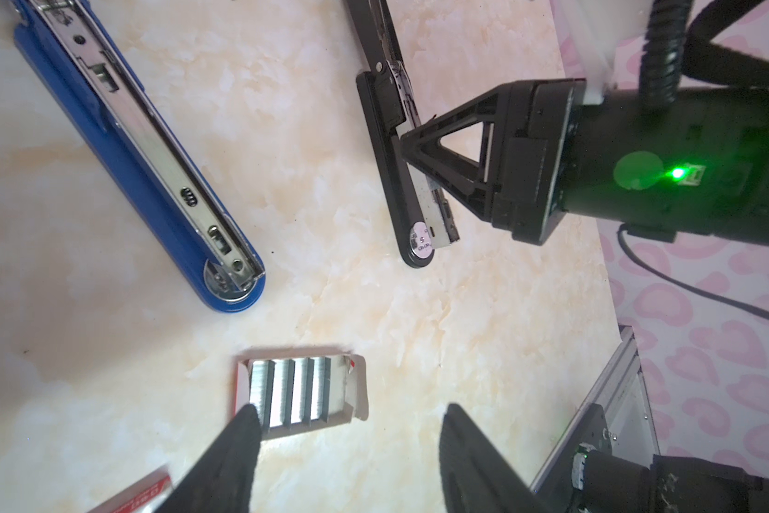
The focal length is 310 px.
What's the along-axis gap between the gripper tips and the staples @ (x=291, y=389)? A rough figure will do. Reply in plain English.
About 3 inches, forward only.
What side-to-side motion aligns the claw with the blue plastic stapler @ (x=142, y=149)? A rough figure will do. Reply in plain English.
4 inches to the left to line up with the blue plastic stapler @ (x=142, y=149).
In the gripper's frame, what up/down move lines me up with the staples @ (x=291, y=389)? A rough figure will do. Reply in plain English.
In the gripper's own frame, the vertical correction needed to align with the staples @ (x=291, y=389) is 3 inches down.
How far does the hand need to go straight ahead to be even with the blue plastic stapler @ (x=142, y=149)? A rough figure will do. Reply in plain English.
Approximately 3 inches.
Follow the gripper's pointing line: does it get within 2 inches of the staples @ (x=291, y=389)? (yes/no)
no
